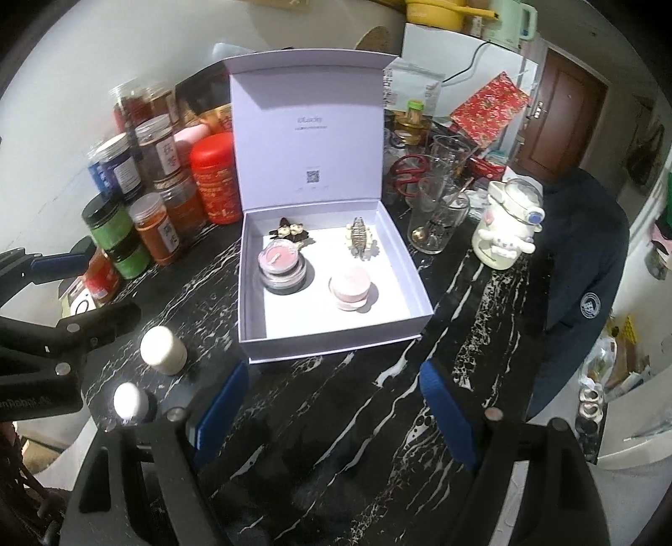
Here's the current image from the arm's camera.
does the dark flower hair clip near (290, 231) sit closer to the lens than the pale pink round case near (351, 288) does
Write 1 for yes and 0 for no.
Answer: 0
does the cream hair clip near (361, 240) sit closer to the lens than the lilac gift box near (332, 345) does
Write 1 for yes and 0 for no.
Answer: 0
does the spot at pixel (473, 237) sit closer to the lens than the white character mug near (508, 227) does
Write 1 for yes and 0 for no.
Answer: 0
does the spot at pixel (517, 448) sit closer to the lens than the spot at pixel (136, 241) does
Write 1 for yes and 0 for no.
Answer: 1
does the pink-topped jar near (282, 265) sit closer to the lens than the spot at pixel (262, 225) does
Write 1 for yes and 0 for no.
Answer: 1
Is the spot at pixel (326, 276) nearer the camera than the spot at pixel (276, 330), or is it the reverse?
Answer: Looks like the spot at pixel (276, 330).
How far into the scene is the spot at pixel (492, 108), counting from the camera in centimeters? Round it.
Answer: 51 cm, roughly.
